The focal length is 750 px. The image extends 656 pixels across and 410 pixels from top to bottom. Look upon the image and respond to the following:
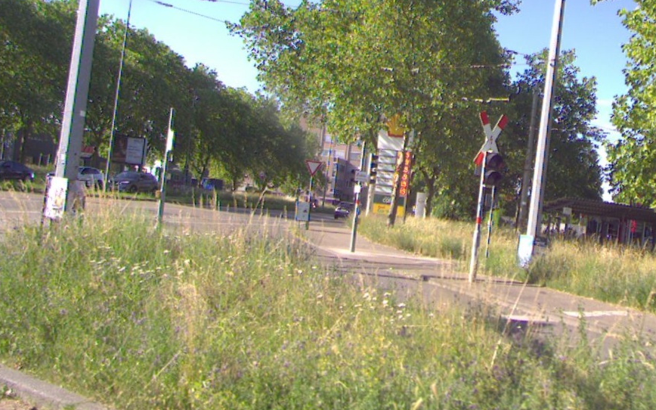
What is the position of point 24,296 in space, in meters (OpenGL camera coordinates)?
(-2.55, -0.76, -6.96)

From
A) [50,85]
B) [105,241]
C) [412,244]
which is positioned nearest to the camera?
[105,241]

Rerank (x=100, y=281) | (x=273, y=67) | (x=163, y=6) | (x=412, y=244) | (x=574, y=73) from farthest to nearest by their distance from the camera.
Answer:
(x=574, y=73), (x=273, y=67), (x=412, y=244), (x=163, y=6), (x=100, y=281)

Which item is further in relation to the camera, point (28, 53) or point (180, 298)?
point (28, 53)

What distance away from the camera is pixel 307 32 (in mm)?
40851

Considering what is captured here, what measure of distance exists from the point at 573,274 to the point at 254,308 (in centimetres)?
1178

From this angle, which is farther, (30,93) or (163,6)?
(30,93)

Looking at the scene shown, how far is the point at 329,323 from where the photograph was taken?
6.85 m

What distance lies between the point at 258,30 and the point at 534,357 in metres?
36.3

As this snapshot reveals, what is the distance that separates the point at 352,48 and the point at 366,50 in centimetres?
63

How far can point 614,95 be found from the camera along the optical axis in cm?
1741

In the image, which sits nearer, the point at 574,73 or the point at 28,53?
the point at 574,73

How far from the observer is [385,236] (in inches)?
1256

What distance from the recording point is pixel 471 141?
121ft

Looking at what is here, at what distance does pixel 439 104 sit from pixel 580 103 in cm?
2330

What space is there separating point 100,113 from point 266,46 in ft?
147

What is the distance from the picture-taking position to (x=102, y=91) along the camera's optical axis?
7374 centimetres

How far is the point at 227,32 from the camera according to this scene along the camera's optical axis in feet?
139

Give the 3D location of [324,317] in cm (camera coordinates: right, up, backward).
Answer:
(-1, -96, -671)

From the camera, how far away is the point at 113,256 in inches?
333

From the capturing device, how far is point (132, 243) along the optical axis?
9113mm

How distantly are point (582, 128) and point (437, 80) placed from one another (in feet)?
113

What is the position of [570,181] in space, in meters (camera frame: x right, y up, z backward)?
(19.10, 1.75, -56.59)
